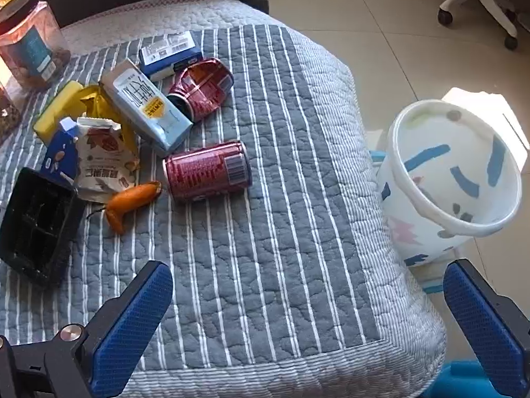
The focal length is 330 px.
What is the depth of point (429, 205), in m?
0.313
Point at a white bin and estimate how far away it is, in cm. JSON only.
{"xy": [449, 178], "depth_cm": 48.5}
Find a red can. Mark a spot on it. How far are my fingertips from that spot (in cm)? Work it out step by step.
Where the fingertips would meet: at (311, 259), depth ≈ 12.9 cm
Red can: at (209, 171), depth ≈ 30.9 cm
Ahead = object depth - fingertip depth = 30.9 - 12.9 = 18.0 cm
Right of the fingertips ≈ -9.9 cm
Down from the fingertips ≈ -3.5 cm
Distance = sqrt(ahead^2 + right^2 + down^2) = sqrt(18.0^2 + (-9.9)^2 + (-3.5)^2) = 20.8 cm
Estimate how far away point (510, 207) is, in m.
0.339
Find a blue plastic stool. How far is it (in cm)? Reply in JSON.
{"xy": [461, 385], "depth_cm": 39.7}
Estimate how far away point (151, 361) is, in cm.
24.1
